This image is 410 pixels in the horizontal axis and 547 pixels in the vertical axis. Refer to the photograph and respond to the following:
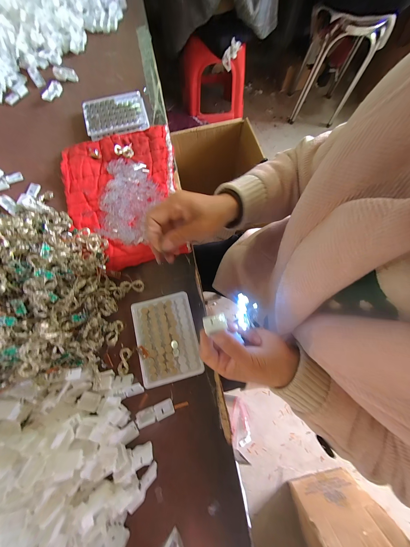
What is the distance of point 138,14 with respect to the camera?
0.527 m

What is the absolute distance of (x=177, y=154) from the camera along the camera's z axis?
767 millimetres

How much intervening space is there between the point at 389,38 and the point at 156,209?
1699 millimetres

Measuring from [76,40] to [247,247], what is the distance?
70.7cm

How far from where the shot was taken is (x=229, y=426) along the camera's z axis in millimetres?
285

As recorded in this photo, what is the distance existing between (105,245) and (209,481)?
1.359ft

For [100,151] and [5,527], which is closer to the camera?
[5,527]

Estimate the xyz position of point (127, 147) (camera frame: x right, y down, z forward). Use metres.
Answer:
(-0.164, -0.268, 0.393)

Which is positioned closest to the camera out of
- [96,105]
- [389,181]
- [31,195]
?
[389,181]

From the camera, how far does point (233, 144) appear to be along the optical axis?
797 mm

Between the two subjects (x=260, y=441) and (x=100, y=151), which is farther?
(x=260, y=441)

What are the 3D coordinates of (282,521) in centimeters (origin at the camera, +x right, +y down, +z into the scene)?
(34.1, 108.8, 81.3)

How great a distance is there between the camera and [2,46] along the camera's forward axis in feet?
1.443

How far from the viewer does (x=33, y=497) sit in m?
0.222

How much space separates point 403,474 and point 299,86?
202.8cm

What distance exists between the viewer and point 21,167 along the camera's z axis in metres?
0.400

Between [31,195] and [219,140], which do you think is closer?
[31,195]

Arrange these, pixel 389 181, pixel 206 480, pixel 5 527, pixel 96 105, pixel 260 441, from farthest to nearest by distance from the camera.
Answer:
pixel 260 441 > pixel 96 105 > pixel 206 480 > pixel 5 527 > pixel 389 181

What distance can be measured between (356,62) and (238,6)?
96.5cm

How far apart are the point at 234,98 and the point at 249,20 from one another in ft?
1.089

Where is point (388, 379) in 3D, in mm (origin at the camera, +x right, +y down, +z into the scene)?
(164, 95, 166)

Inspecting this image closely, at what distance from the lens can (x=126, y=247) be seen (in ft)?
1.133

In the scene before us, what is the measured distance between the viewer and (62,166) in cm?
37.5
